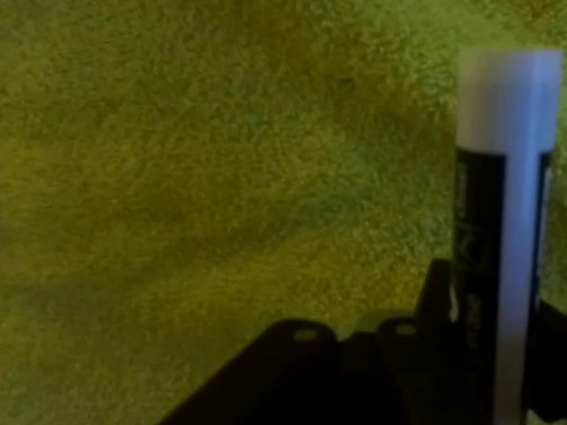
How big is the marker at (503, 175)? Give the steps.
Actual span ~ 7.0 cm
Endpoints: (488, 406), (512, 51)
Apparent span = sqrt((512 - 488)**2 + (406 - 51)**2) = 356 px
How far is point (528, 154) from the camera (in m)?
0.12
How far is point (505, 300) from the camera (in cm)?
12.8
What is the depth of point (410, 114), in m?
0.18
